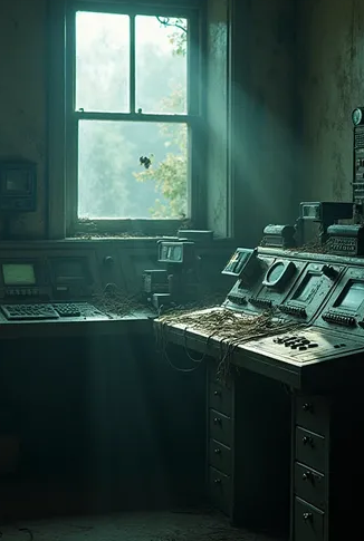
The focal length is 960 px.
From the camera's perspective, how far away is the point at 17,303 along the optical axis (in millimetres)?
5772

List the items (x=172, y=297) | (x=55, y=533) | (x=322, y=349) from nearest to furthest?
(x=322, y=349)
(x=55, y=533)
(x=172, y=297)

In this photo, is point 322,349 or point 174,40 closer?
point 322,349

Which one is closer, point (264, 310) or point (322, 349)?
point (322, 349)

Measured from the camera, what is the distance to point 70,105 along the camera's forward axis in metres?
6.27

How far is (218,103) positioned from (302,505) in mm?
3169

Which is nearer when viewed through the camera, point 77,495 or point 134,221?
point 77,495

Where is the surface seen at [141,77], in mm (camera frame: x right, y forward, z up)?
(-275, 6451, 1303)

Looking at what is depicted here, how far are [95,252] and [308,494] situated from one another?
2.49m

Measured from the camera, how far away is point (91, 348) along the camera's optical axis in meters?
5.98

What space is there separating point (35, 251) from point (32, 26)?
55.1 inches

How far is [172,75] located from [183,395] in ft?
7.16

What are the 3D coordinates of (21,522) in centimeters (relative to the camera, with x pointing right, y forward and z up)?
(-82, 498, -129)

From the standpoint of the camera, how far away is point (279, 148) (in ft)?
21.4

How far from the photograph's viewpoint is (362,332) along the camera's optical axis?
13.8 ft

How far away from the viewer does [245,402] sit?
4.93 metres

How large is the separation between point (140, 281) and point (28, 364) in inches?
34.1

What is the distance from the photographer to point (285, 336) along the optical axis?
4.46 meters

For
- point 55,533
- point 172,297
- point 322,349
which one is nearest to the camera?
point 322,349

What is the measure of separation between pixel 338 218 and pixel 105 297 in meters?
1.55

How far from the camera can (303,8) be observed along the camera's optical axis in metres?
6.40

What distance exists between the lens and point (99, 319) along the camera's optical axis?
534 cm

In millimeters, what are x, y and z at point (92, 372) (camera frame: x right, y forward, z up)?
(-559, 6001, -631)
